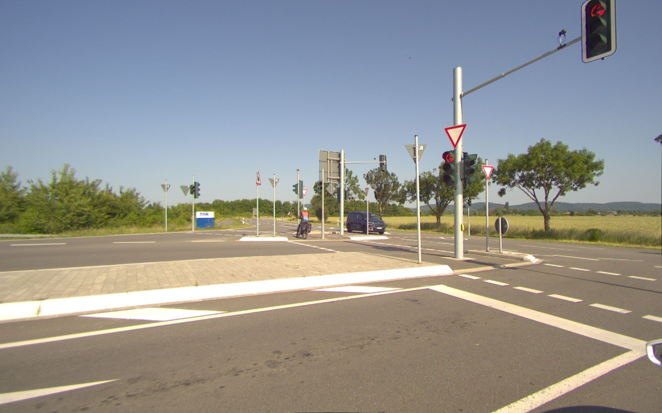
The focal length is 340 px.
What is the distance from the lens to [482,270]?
328 inches

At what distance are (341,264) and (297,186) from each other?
48.8 ft

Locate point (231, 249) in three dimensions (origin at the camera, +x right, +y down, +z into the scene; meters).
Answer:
(-3.64, 1.37, 12.05)

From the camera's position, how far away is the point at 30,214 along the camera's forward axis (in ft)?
85.6

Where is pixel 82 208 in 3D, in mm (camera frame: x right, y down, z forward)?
(-22061, -48, 29807)

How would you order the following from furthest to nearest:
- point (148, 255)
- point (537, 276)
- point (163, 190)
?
point (163, 190) → point (148, 255) → point (537, 276)

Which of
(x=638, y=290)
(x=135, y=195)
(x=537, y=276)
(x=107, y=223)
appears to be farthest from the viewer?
(x=135, y=195)

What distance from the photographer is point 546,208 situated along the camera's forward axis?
3363cm

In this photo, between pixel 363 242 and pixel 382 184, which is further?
pixel 382 184

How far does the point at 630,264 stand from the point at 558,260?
1.94 metres

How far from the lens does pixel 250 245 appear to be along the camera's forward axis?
13407 mm

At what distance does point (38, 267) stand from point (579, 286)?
1173cm

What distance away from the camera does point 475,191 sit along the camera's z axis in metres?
41.2

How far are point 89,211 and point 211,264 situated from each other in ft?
97.9

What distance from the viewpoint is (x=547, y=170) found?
36.7 meters

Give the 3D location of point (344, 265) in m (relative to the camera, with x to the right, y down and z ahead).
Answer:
(0.25, 1.27, 7.91)

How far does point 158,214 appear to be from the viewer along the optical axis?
37685mm

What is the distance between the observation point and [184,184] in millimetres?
24586

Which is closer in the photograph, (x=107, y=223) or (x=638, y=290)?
(x=638, y=290)

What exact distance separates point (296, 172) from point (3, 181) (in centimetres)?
2666

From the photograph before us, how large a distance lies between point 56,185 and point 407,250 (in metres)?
29.4

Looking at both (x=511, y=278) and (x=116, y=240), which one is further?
(x=116, y=240)

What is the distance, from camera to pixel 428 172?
4797 cm
